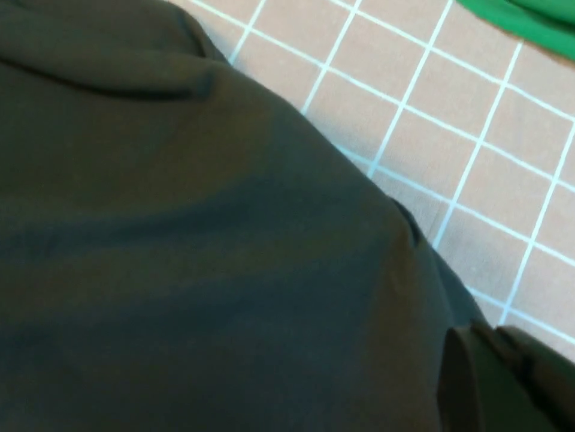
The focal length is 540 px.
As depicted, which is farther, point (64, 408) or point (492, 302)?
point (492, 302)

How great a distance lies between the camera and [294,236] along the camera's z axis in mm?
265

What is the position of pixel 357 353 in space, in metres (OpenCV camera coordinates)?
(0.034, 0.066, 0.260)

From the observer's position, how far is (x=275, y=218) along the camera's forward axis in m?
0.266

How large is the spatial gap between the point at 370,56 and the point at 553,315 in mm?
168

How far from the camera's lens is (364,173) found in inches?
11.37

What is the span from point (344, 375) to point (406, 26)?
19.3cm

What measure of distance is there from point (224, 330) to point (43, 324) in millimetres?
82

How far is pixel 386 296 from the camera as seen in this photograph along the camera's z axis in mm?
265

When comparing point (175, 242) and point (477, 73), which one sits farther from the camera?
point (477, 73)

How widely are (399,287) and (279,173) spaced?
0.080 m

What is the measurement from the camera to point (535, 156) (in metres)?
0.299

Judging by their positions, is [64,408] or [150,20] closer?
[64,408]

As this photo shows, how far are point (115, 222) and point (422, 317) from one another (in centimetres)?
15.3

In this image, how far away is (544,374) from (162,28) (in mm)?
257

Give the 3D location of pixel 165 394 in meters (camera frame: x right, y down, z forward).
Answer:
(-0.056, 0.081, 0.247)

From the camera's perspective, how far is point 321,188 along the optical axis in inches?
10.61

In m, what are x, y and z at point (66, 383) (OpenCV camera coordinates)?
(-0.100, 0.075, 0.245)

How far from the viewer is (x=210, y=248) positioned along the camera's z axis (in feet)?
0.853

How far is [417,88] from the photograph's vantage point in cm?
30.1

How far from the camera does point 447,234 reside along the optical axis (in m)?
0.286
